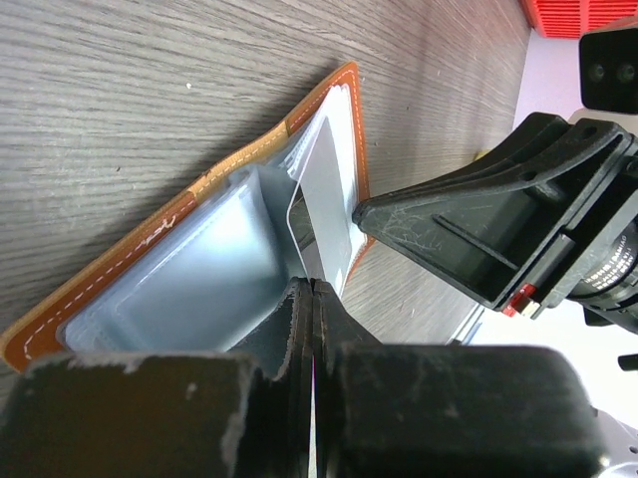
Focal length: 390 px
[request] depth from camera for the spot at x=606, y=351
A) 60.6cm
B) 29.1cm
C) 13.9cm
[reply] A) 60.6cm
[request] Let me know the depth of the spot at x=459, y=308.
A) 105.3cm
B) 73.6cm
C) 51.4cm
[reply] C) 51.4cm
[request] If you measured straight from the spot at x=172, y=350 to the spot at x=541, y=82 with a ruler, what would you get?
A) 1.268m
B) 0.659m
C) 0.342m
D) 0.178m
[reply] B) 0.659m
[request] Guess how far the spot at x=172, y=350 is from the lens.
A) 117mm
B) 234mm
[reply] A) 117mm
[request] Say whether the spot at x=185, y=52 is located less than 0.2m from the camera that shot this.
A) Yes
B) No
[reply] A) Yes
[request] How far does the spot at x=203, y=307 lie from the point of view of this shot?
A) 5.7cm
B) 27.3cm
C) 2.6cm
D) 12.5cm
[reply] D) 12.5cm
